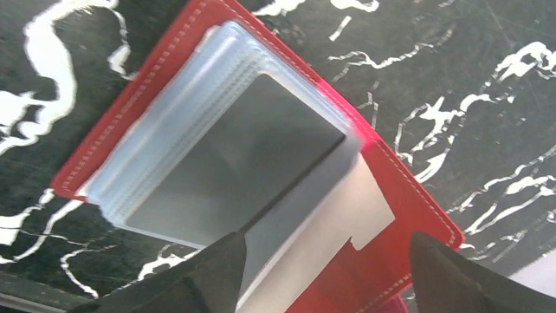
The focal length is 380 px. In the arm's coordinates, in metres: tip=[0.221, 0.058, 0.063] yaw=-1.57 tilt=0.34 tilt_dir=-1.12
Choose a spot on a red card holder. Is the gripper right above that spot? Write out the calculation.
Red card holder: at (365, 277)
Going straight down, the gripper lands at: (283, 162)
Offset right in the picture: about 0.024 m
Offset up in the picture: about -0.036 m
Picture right, in the arm's axes = (cos(yaw), sin(yaw)) = (cos(-1.57), sin(-1.57)) = (0.001, -1.000)
Picture up, in the arm's axes = (-sin(yaw), cos(yaw)) = (1.000, 0.001)
Move = offset right * picture right + offset up * picture up = 0.024 * (0.001, -1.000) + (-0.036) * (1.000, 0.001) = (-0.036, -0.024) m
Target = tip + move = (0.221, 0.058) + (-0.036, -0.024) = (0.185, 0.034) m
Length of the move = sqrt((-0.036)^2 + (-0.024)^2) = 0.043 m
Lined up (within 0.02 m)? 0.043 >= 0.02, so no
